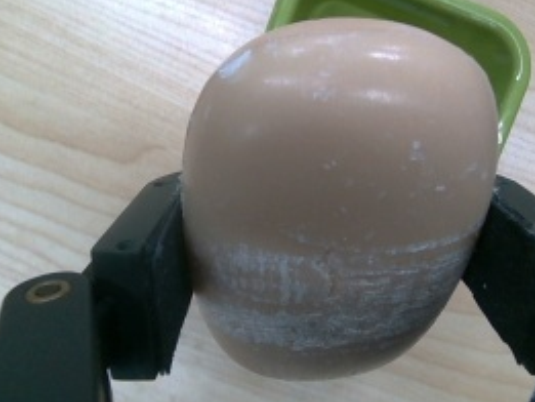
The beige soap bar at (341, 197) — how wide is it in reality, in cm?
approximately 5.8cm
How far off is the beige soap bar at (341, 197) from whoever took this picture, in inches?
approximately 2.9in
